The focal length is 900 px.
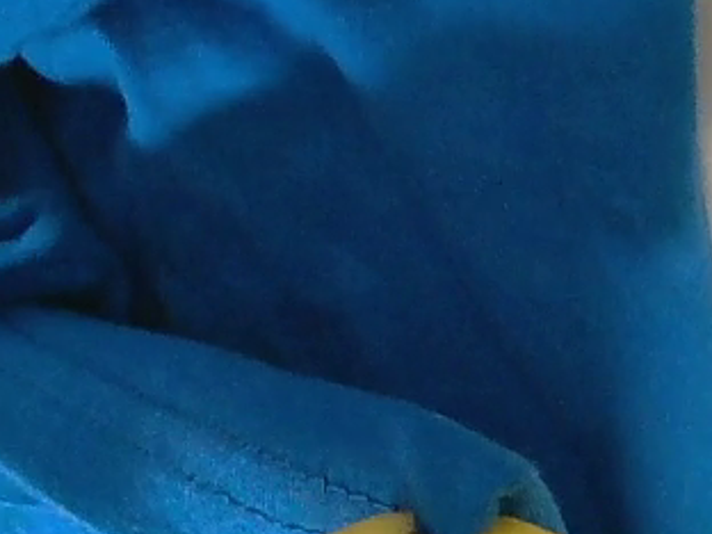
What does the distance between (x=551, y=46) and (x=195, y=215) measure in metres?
0.07

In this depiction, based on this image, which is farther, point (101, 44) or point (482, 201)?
point (101, 44)

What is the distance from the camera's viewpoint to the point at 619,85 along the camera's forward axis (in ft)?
0.37

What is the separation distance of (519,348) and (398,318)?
0.066ft

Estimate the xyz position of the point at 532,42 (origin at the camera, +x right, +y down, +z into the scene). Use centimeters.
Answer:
(2.4, -3.0, 11.7)

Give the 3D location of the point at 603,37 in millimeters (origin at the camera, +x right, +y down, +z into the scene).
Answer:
(32, -30, 112)

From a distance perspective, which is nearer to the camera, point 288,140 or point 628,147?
point 628,147

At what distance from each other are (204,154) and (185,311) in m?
0.03

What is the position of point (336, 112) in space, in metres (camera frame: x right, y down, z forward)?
(-0.003, -0.023, 0.135)

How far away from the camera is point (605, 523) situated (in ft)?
0.45

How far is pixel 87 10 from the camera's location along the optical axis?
5.76 inches

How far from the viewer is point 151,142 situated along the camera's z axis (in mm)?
152

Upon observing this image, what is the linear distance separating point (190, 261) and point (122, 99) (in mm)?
30

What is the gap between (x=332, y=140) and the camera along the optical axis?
5.40 inches

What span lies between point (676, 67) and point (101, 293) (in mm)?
110

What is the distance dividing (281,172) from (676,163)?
2.40 inches

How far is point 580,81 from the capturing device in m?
0.12

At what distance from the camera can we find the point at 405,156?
0.13m

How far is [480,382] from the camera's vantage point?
0.14m

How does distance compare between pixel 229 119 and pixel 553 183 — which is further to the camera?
pixel 229 119

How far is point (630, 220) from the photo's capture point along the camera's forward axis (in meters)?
0.12
